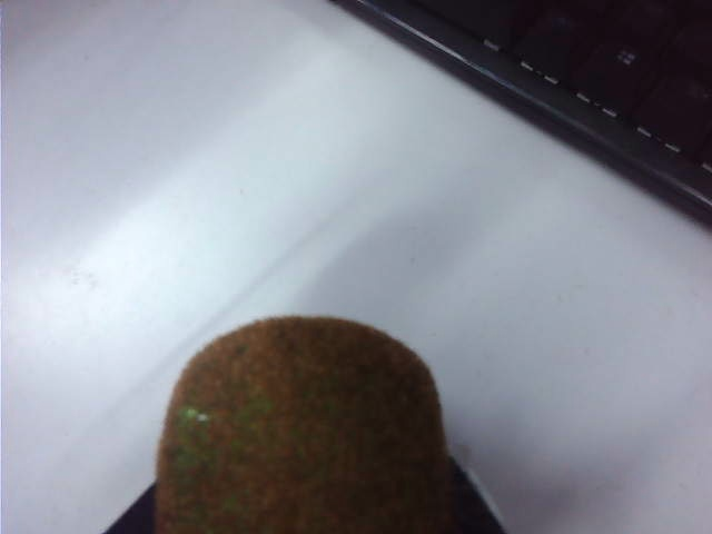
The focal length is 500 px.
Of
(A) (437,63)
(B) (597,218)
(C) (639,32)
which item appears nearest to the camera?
(C) (639,32)

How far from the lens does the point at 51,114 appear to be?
0.234m

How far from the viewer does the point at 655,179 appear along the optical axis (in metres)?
0.173

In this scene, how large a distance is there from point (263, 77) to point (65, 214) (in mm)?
104

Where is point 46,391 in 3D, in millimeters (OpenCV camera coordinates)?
(-122, 48, 195)

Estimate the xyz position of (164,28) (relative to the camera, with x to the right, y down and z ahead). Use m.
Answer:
(-0.094, -0.112, 0.241)

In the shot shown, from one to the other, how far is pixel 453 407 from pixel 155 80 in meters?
0.192

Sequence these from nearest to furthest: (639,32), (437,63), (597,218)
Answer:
(639,32)
(597,218)
(437,63)

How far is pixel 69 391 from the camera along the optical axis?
0.637 feet

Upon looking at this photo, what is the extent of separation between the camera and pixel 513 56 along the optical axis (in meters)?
0.182

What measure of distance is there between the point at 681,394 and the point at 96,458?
0.675ft

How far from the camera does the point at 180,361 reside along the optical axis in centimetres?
19.3

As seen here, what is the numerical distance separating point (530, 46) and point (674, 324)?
10.8 cm

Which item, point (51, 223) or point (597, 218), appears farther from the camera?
point (51, 223)

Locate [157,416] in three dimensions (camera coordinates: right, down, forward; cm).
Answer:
(-7.5, 5.6, 18.7)

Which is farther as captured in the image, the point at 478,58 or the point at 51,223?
the point at 51,223

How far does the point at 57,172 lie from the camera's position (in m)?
0.224

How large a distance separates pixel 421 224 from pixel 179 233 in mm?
99

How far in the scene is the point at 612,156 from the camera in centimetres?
18.0

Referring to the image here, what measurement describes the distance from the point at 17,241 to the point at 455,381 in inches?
7.51

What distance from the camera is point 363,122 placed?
213mm

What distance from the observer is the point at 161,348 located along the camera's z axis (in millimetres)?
195

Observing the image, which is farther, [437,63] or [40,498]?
[437,63]
